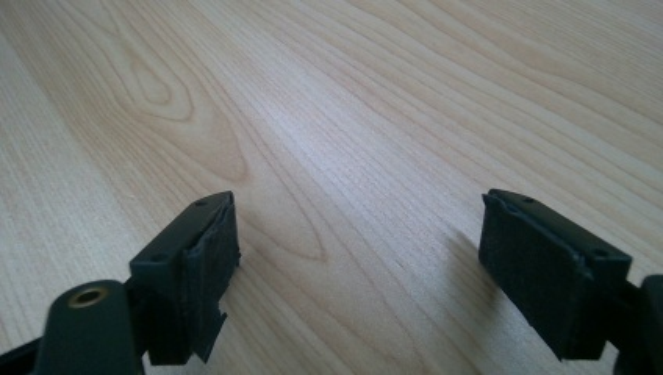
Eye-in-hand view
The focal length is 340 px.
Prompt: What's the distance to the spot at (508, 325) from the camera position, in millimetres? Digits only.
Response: 93

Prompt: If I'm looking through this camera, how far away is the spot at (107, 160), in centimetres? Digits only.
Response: 12.1

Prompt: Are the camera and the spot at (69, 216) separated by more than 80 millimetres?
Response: Yes.

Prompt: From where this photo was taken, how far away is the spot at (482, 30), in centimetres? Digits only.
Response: 15.7

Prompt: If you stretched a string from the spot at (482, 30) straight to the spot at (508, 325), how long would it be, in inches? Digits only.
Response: 5.1

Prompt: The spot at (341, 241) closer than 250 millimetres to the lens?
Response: Yes.

